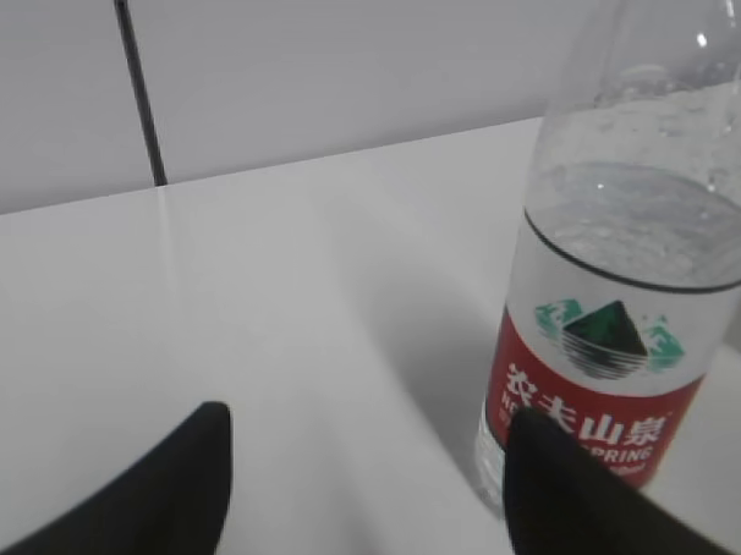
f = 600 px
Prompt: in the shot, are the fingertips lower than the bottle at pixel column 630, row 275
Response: Yes.

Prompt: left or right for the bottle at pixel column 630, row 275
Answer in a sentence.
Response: From the hand's current position, the bottle at pixel column 630, row 275 is to the right.

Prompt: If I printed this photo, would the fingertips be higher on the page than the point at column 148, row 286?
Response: No.

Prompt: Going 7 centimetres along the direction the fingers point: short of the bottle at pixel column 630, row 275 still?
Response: no

